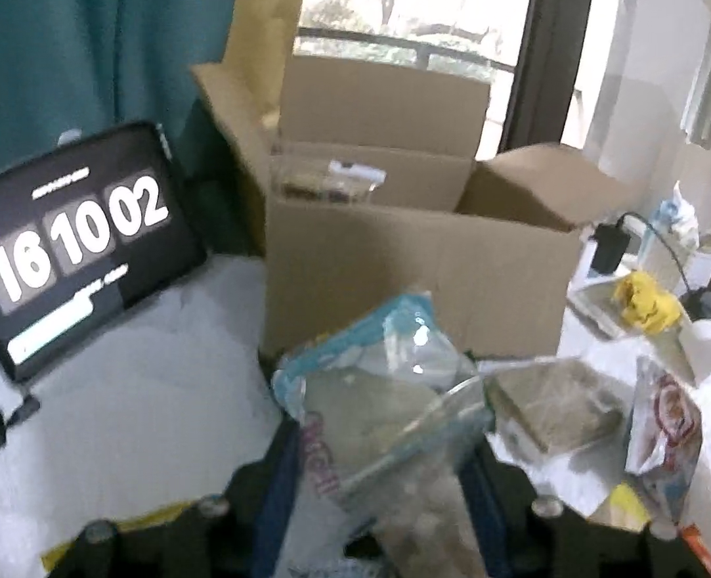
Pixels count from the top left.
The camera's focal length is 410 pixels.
**Find which of the clock seen at (x=71, y=248) and the surface at (x=592, y=151) lies farther from the camera.**
surface at (x=592, y=151)

**Find which of the open cardboard box seen at (x=419, y=255) and the surface at (x=348, y=426) lies farther from the camera.**
open cardboard box seen at (x=419, y=255)

**Find which of the surface at (x=612, y=400) and the surface at (x=167, y=548) lies farther from the camera.**
surface at (x=612, y=400)

**Find which of the surface at (x=662, y=492) and the surface at (x=614, y=48) lies farther from the camera.**
surface at (x=614, y=48)

**In this picture, how far from the camera is the surface at (x=222, y=2), in cm? Round it. Number only.**
30

